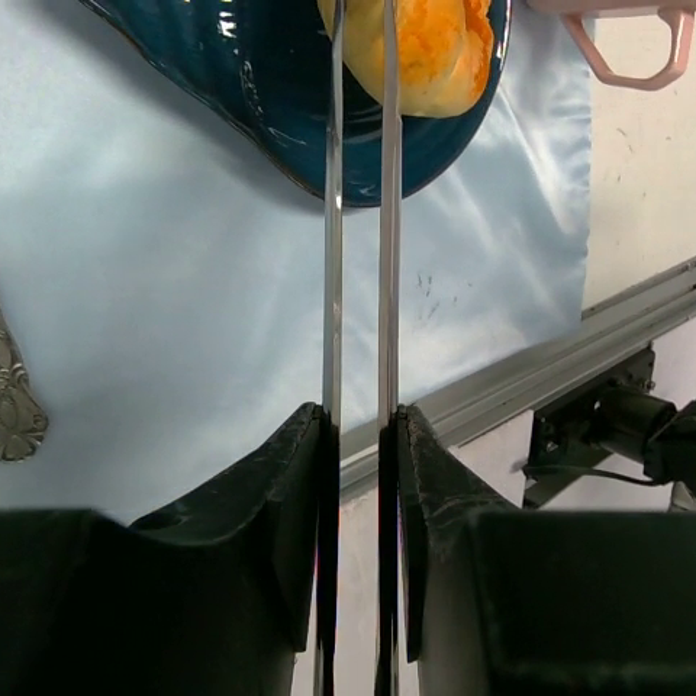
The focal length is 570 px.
In the left-right direction, the round knotted golden bun at <442, 35> is displaced from the claw by 2.7 centimetres right.
Moving straight along its axis, the tool tip reaches the level of the round knotted golden bun at <442, 35> after 14.2 centimetres.
